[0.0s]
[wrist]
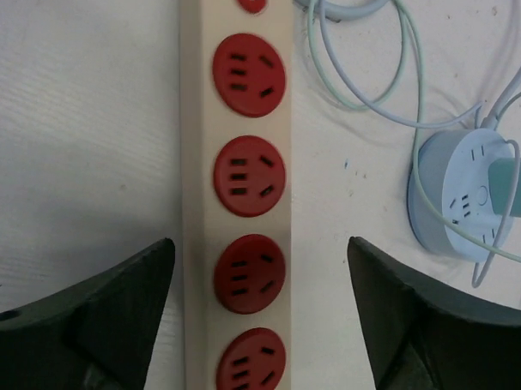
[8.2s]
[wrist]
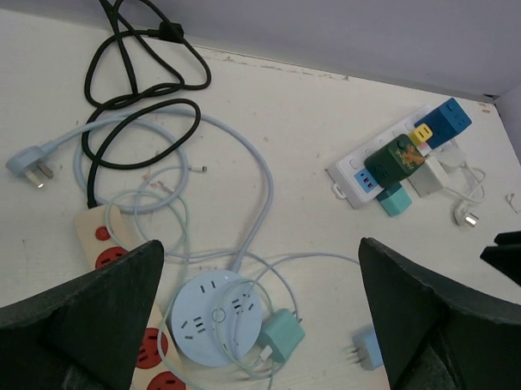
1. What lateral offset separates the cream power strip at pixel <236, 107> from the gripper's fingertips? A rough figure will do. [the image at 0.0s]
Left 10 mm
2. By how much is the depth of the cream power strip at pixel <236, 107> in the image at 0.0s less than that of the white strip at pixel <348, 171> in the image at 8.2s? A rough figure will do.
365 mm
